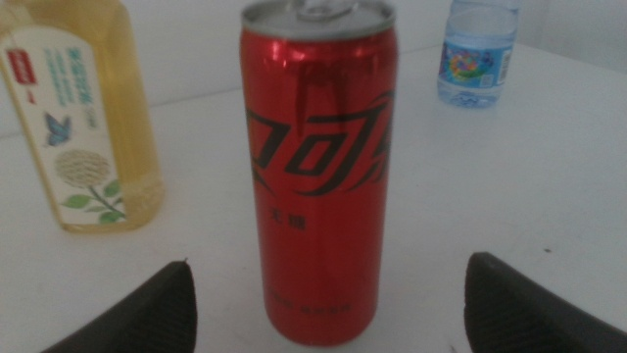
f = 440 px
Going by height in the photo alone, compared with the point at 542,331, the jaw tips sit higher.
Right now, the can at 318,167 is 45 mm from the gripper tips.
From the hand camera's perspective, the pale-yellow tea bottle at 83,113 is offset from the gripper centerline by 17 mm up.
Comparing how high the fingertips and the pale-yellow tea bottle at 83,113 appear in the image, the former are lower.
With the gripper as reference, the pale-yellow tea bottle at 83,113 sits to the left.
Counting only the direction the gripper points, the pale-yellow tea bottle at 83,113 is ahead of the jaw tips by 125 mm.
